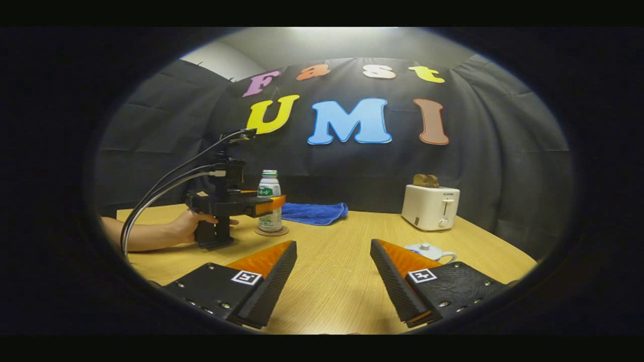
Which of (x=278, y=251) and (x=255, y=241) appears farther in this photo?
(x=255, y=241)

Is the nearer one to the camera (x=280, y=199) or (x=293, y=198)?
(x=280, y=199)

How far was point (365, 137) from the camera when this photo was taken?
595mm

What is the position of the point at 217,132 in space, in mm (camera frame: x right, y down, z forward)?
(-661, -433, 690)

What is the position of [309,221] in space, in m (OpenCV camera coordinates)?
(-0.042, 0.104, 0.481)

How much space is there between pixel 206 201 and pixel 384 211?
2.045 ft

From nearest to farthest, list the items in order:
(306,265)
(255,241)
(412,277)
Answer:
(412,277)
(306,265)
(255,241)

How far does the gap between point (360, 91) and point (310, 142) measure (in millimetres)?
410

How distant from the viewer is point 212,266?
0.067m

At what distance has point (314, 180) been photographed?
68.1 centimetres

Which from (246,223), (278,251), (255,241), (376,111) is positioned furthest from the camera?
(376,111)

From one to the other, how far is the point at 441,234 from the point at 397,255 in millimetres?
388

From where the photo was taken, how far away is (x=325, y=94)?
0.621 metres

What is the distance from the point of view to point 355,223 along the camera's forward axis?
481 mm

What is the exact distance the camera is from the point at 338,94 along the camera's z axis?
60.2 cm

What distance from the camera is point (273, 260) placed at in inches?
4.11

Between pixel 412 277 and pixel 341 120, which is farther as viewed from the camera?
pixel 341 120

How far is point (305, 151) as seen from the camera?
26.74 inches

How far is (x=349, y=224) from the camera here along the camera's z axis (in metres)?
0.474

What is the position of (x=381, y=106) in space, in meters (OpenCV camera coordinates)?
(0.277, -0.461, 0.550)

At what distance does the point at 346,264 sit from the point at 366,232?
7.43 inches

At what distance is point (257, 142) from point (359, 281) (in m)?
0.852

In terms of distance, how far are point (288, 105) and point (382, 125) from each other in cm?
51.5
